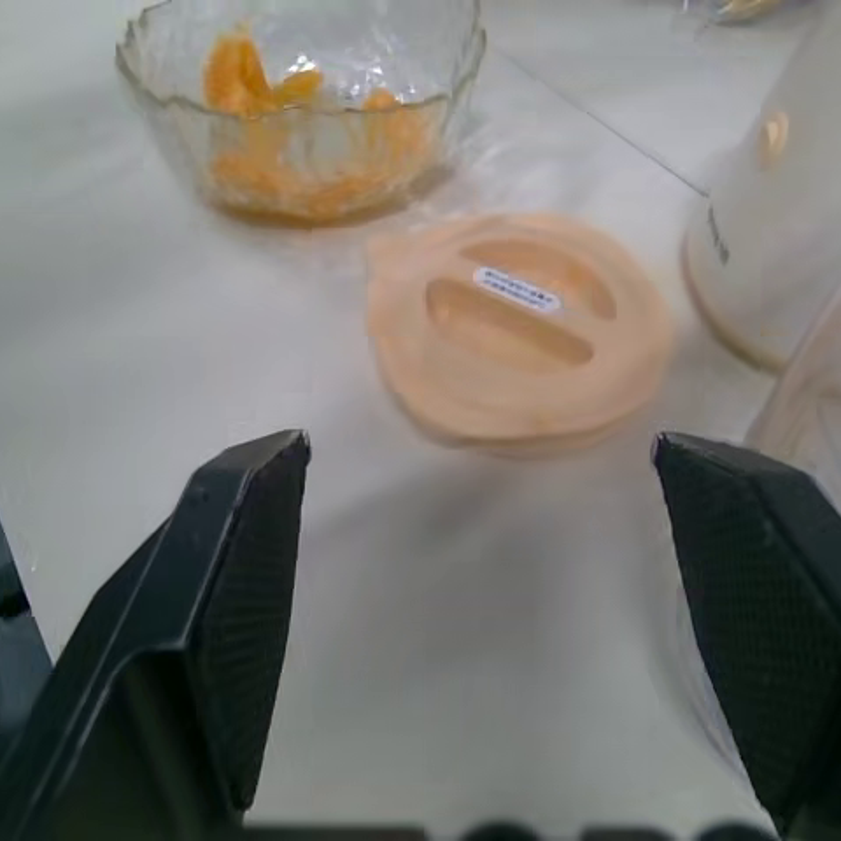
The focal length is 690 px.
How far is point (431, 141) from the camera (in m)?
0.322
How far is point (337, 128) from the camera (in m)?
0.288
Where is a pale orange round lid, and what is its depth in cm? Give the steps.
Position in the image: (522, 333)
Endpoints: (370, 333), (673, 333)
Span in pixels = 673 - 370 = 303 px
Physical span ~ 12.3 cm
Depth = focal length * physical span / span in pixels = 690 * 12.3 / 303 = 28.0 cm
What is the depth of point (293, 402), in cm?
27.7
